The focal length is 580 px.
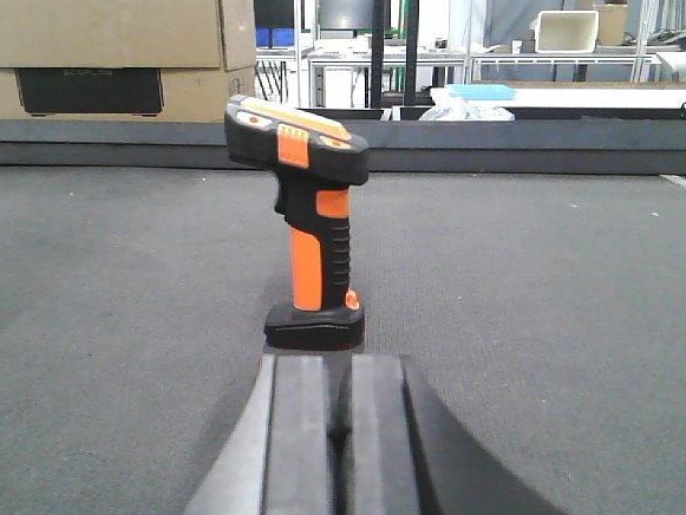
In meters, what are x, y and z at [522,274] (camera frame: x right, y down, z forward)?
(0.176, 0.017, 0.578)

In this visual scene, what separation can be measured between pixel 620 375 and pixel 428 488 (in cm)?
38.7

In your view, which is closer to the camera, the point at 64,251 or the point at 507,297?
the point at 507,297

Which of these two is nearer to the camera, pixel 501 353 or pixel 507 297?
pixel 501 353

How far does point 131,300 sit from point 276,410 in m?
0.472

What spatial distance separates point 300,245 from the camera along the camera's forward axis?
428mm

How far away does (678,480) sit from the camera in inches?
12.78

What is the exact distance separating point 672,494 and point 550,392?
97 millimetres

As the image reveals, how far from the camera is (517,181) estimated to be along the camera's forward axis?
2.955 feet

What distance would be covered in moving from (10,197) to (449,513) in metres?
0.916

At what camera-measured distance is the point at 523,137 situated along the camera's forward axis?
927mm

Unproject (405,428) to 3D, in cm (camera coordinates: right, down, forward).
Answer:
(1.0, 2.7, 9.5)

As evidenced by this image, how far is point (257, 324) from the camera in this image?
1.610 feet

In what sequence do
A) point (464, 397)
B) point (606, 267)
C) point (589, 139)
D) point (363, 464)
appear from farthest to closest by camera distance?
point (589, 139) → point (606, 267) → point (464, 397) → point (363, 464)

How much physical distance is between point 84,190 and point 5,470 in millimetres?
609

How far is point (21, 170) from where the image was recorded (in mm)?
991

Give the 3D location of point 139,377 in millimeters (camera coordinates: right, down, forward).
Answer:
(-145, 86, 420)

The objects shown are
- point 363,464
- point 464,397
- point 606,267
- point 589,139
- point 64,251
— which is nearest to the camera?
point 363,464

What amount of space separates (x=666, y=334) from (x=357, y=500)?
464mm

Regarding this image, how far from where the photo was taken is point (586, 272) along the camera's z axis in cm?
58.2

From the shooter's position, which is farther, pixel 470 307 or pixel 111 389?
pixel 470 307

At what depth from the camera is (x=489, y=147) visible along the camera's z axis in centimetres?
93.6

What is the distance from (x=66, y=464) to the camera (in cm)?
33.9
